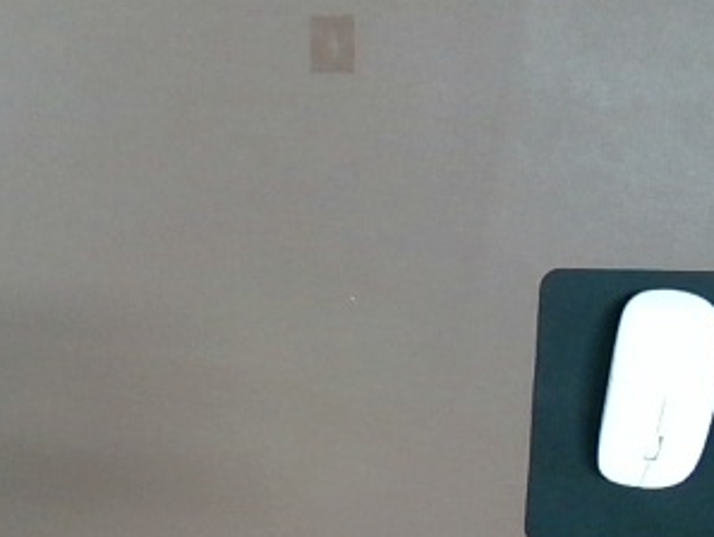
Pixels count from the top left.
**Please report the distance between the lens and the point at [430, 97]. A rough figure will do. Reply in plain English.**
From the lens, the point at [430, 97] is about 52cm away.

**How far into the scene is the point at [573, 104], counting from the camera? A rough figure will do. Reply in plain English.**
The distance from the camera to the point at [573, 104] is 53cm.

**Check: the point at [288, 427] nearer than 100cm to camera?**
Yes.

**How much is the distance from the point at [525, 296] to the point at [288, 427]? A rough figure will do. Reply in plain English.**
A straight line from the point at [525, 296] to the point at [288, 427] would be 15cm long.

**Guess how far the point at [269, 190] is from the lens. A rough figure will do. Reply in plain English.**
Relative to the camera, the point at [269, 190] sits at a depth of 52cm.

**Checking: how far is the point at [291, 142] from my camera right now? A rough figure will do. Reply in plain English.**
The depth of the point at [291, 142] is 52cm.

